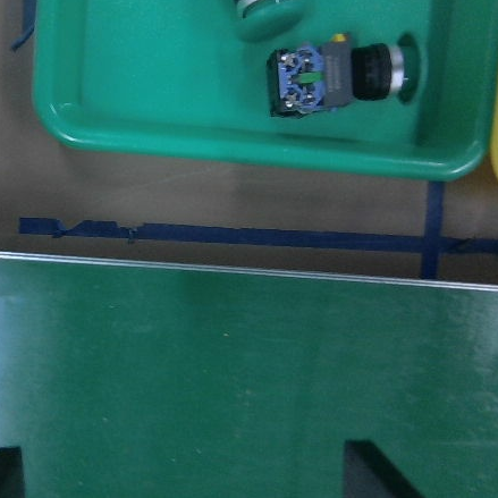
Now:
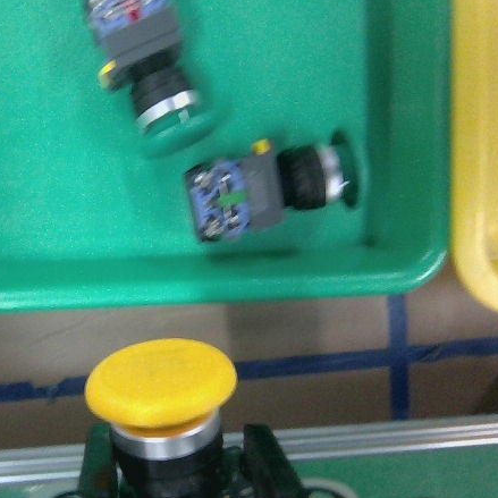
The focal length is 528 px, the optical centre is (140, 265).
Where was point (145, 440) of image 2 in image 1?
moved
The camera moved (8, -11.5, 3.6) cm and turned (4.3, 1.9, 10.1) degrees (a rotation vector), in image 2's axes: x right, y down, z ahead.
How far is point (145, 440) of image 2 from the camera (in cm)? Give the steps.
Same point in image 1: it moved, so can't triangulate
Depth by eye: about 12.9 cm
